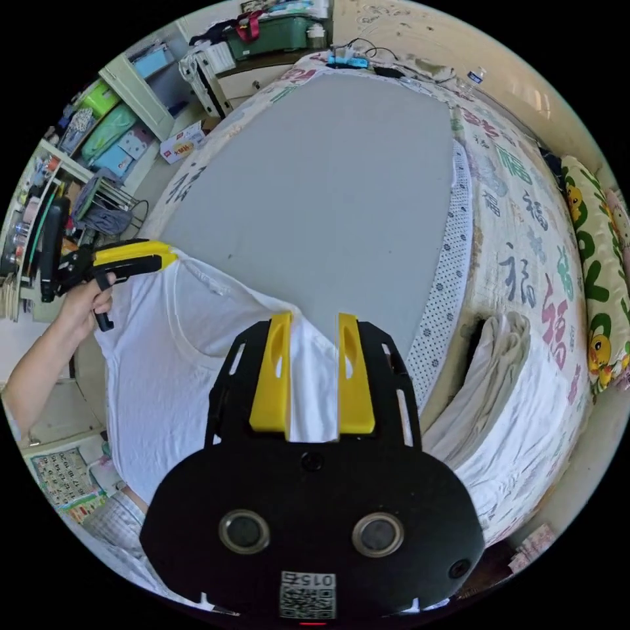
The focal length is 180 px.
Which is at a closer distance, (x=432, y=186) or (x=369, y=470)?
(x=369, y=470)

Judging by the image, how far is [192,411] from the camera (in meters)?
0.286

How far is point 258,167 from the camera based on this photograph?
31.1 cm

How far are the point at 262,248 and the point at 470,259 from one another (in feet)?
1.271

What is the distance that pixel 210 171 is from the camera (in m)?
0.329

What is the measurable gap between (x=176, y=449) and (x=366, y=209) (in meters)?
0.639

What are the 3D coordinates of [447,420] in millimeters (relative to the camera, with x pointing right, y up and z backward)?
(220, -166, -236)

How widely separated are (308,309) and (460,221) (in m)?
0.352

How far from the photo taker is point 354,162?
0.292 meters

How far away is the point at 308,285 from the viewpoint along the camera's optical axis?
0.927ft

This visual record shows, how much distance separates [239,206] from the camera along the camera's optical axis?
305 millimetres

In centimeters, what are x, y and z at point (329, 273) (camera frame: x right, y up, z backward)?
(2.0, 7.5, -28.1)

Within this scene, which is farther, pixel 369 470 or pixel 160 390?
pixel 160 390

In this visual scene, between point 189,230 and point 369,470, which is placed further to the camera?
point 189,230

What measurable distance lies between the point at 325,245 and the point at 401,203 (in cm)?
17.1

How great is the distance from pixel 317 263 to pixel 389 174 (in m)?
0.249

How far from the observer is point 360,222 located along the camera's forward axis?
11.10 inches

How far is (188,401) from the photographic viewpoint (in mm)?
287

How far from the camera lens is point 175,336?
296mm

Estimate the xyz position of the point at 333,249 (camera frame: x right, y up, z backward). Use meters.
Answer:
(0.027, 0.116, -0.283)

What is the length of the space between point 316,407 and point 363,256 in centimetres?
25.0
